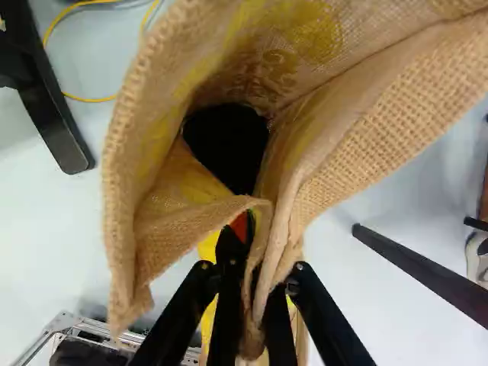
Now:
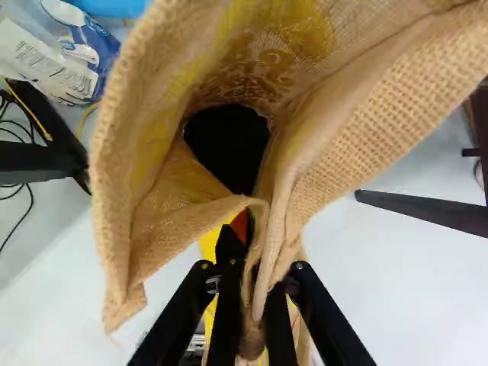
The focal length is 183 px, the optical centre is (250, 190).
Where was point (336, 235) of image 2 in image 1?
[317, 264]
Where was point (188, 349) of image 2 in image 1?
[110, 346]
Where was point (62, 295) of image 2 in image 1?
out of view
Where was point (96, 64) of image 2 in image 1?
out of view
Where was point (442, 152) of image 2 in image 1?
[448, 212]
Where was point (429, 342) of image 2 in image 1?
out of view
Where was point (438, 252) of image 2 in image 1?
[404, 306]
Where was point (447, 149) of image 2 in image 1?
[454, 211]
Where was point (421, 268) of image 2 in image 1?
[383, 318]
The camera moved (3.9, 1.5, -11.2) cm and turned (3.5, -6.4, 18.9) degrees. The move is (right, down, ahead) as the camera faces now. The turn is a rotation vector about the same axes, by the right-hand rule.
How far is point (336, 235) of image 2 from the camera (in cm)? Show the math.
Same point in image 1: (317, 264)
Lens distortion: small
Corrected for the turn = (317, 264) rotated by (-3.5, 6.4, -18.9) degrees = (367, 250)
Disparity in x = 367 - 336 = 31 px
Pixels from centre = 367 - 250 = 117 px
Depth = (focal length · move right - pixels from centre · move ahead) / disparity = (183 · 3.9 - 117 · (-11.2)) / 31 = (713.7 - (-1310.4)) / 31 = 2024.1 / 31 = 65.3 cm
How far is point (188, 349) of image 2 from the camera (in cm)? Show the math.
Same point in image 1: (110, 346)
Lens distortion: too large to triangulate
Depth by eye ≈ 57.4 cm
